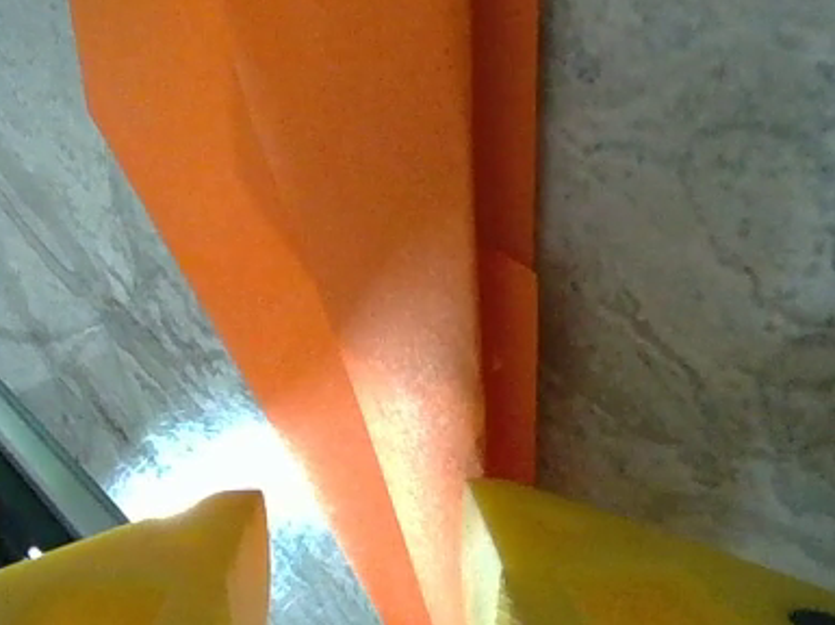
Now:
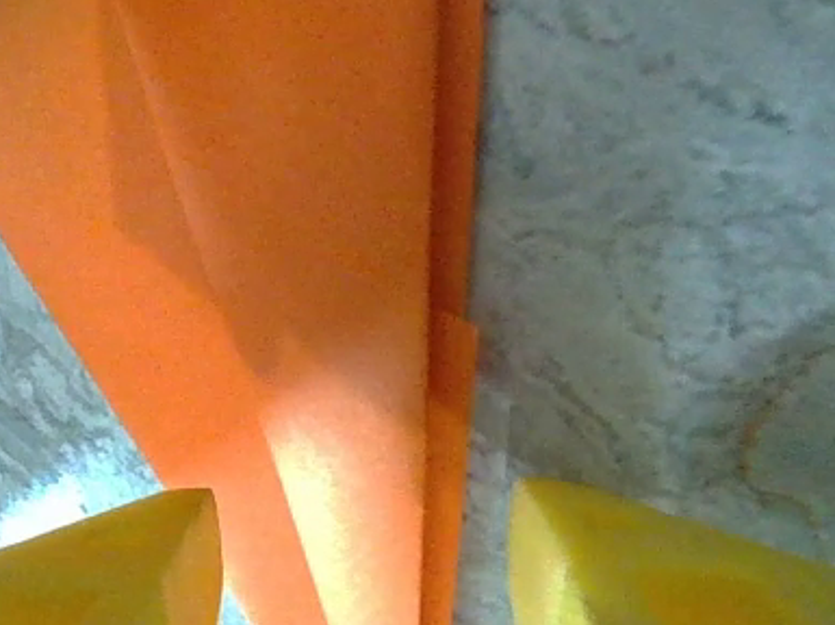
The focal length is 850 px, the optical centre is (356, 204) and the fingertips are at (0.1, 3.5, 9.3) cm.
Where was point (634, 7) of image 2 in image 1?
out of view
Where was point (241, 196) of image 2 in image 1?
[298, 123]
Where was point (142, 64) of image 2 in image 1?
out of view
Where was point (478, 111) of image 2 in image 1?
[538, 7]
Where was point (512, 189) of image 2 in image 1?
[578, 96]
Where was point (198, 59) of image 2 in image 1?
out of view
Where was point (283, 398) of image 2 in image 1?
[355, 338]
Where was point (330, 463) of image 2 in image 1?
[400, 410]
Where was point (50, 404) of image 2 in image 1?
[175, 326]
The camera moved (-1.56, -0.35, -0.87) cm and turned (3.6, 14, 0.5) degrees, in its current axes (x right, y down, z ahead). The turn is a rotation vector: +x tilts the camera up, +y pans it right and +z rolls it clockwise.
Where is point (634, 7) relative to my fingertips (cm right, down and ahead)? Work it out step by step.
Same point in image 1: out of view, so can't triangulate
Depth by eye ≈ 7.7 cm
Right of the camera = (x - centre x) * depth / focal length = (634 - 356) * 7.7 / 850 = 2.5 cm
Down from the camera = (y - centre y) * depth / focal length = (7 - 204) * 7.7 / 850 = -1.8 cm
From the fingertips = (right, down, depth) - fingertips = (2.5, -1.8, 7.7) - (0.1, 3.5, 9.3) = (2.4, -5.3, -1.6) cm
Would closing now pinch that exact spot? no
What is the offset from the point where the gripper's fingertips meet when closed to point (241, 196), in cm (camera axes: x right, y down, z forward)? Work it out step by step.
Same point in image 1: (298, 123)
Lens distortion: small
Without the rotation = (298, 123) rotated by (-3.6, -14, -0.5) degrees = (82, 176)
Parallax in x = 82 - 241 = -159 px
Pixels from centre = 82 - 356 = -274 px
Depth = (focal length * move right - pixels from centre * move ahead) / parallax = (850 * (-1.56) - (-274) * (-0.87)) / (-159) = (-1326 - 238.38) / (-159) = -1564.38 / (-159) = 9.8 cm
Right of the camera = (x - centre x) * depth / focal length = (241 - 356) * 9.8 / 850 = -1.3 cm
Down from the camera = (y - centre y) * depth / focal length = (196 - 204) * 9.8 / 850 = -0.1 cm
From the fingertips = (right, down, depth) - fingertips = (-1.3, -0.1, 9.8) - (0.1, 3.5, 9.3) = (-1.4, -3.6, 0.5) cm
Would closing now pinch that exact spot? no
